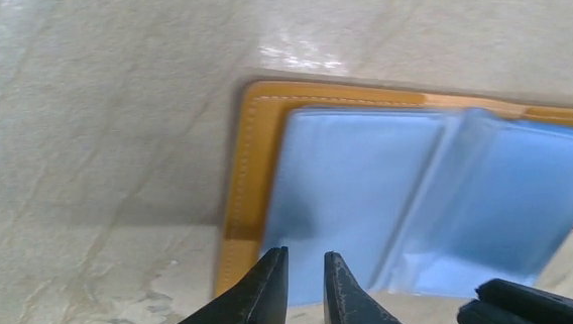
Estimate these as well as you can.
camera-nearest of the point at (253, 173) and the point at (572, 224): the point at (253, 173)
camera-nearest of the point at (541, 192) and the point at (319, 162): the point at (319, 162)
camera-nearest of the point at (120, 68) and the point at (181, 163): the point at (120, 68)
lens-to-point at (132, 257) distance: 6.0 in
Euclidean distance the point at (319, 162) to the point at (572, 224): 4.7 in
